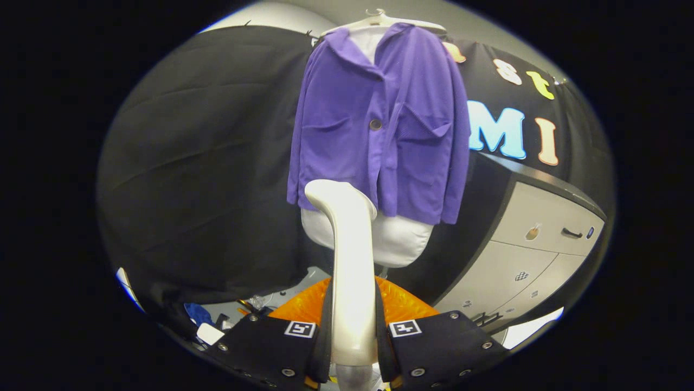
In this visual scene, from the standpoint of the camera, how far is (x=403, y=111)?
0.252 meters

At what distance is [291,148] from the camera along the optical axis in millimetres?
384

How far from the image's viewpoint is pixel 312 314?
0.080 metres

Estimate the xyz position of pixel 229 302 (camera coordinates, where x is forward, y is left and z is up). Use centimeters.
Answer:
(76.0, 80.9, -75.2)

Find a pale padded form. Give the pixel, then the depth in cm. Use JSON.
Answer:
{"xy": [401, 239], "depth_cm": 34.1}

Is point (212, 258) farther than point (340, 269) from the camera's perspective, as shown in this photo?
Yes

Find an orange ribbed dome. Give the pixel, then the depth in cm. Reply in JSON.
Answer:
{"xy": [404, 304], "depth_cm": 8.9}

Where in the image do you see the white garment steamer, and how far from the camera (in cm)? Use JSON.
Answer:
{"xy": [349, 260], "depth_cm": 11.5}

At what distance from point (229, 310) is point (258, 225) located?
71.6cm

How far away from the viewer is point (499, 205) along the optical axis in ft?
0.798

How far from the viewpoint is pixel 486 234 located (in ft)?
0.908

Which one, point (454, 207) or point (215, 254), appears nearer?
point (454, 207)

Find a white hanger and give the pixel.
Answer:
[379,19]

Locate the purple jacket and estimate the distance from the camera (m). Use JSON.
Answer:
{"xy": [379, 119], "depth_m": 0.274}

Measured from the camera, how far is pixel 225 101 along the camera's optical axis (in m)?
0.493

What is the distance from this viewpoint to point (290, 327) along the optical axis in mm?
60

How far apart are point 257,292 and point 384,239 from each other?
111.6 centimetres

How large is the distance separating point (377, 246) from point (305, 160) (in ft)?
0.861

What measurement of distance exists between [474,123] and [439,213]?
686mm

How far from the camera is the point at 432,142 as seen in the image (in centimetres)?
25.9

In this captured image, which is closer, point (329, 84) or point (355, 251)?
point (355, 251)

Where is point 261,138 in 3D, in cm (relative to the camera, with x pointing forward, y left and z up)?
(72.5, 44.3, 35.5)
